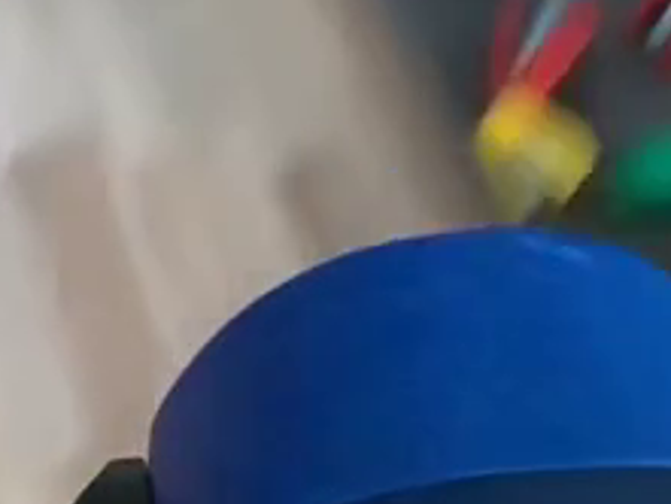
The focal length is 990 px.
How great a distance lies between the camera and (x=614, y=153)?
1.208ft

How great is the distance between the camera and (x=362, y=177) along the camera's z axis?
368 millimetres

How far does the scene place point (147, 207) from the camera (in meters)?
0.363

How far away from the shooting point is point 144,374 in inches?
13.68

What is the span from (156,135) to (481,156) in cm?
11.7

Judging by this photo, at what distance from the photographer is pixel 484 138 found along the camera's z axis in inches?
13.82

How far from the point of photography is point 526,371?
0.266ft

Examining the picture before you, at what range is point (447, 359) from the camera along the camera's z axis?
3.21 inches

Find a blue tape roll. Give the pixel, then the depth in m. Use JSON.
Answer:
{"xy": [472, 469], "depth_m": 0.075}

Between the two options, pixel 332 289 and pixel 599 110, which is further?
pixel 599 110

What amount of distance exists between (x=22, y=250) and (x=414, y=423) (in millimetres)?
306

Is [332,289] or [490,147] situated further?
[490,147]

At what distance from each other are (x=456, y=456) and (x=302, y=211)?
29.1 cm

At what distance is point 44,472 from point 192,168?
125 millimetres

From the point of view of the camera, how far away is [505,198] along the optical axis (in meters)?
0.354

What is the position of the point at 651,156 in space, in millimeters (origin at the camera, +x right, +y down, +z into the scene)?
(97, -29, 345)

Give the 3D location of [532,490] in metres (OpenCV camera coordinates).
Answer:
(0.014, 0.018, 0.077)

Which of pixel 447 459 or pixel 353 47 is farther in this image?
pixel 353 47
